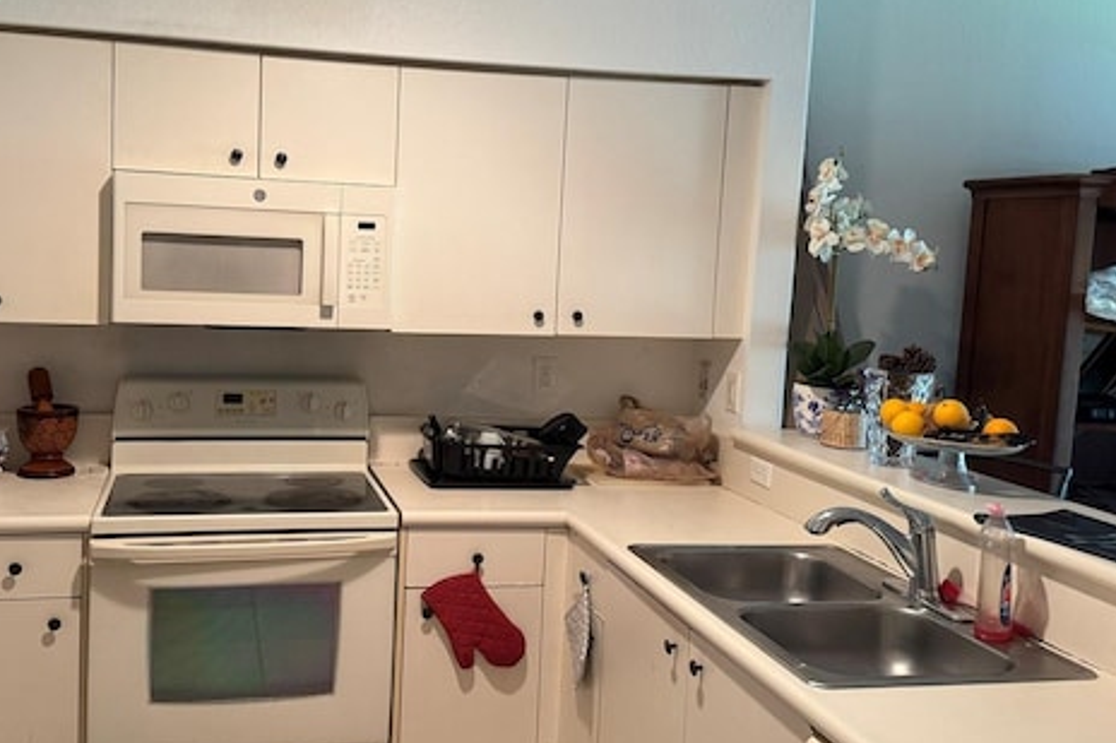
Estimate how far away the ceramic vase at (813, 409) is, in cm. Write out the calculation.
Edges: (810, 384), (810, 436)
Actual size ≈ 14.6 cm
Size in pixels = 436 − 384 = 52 px
Focal length ≈ 1030 px
Depth = focal length × actual size ÷ size in pixels = 1030 × 14.6 ÷ 52 = 289.2 cm
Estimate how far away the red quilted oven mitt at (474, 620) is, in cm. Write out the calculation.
Edges: (446, 577), (509, 668)
Actual size ≈ 27.5 cm
Size in pixels = √((509 − 446)² + (668 − 577)²) = 111 px
Depth = focal length × actual size ÷ size in pixels = 1030 × 27.5 ÷ 111 = 255.2 cm
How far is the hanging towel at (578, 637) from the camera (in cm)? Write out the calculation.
Edges: (581, 579), (584, 681)
Actual size ≈ 24.9 cm
Size in pixels = √((584 − 581)² + (681 − 579)²) = 102 px
Depth = focal length × actual size ÷ size in pixels = 1030 × 24.9 ÷ 102 = 251.4 cm
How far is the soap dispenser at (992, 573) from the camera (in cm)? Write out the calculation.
Edges: (1000, 507), (991, 644)
Actual size ≈ 24.8 cm
Size in pixels = √((1000 − 991)² + (644 − 507)²) = 137 px
Depth = focal length × actual size ÷ size in pixels = 1030 × 24.8 ÷ 137 = 186.5 cm
